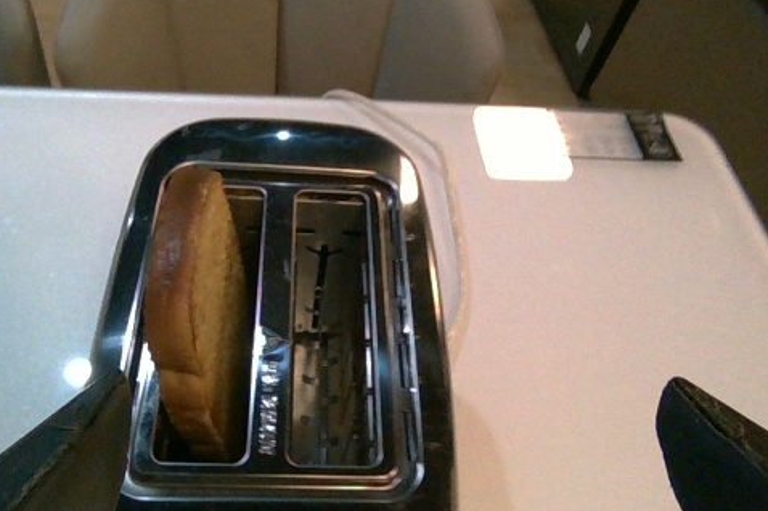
forward distance from the fingertips along the tool axis to the bread at (x=200, y=302) (cm) = 13.8
